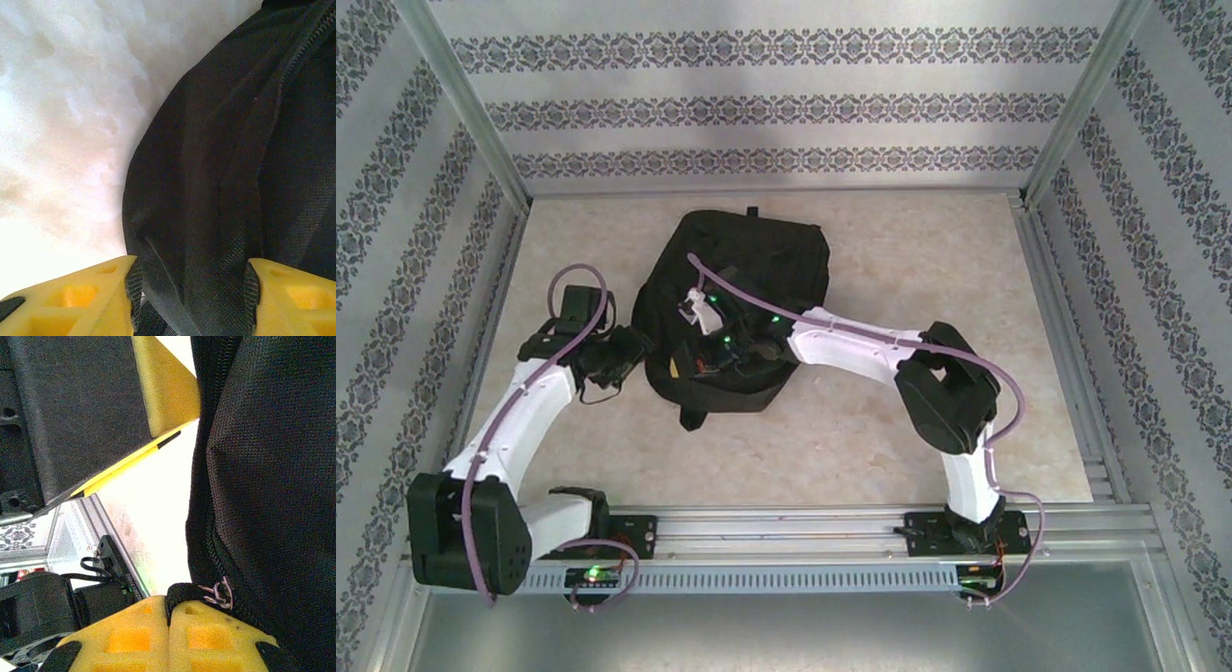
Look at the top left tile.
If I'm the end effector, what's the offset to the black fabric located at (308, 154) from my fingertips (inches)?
2.6 right, then 0.5 up, then 3.0 forward
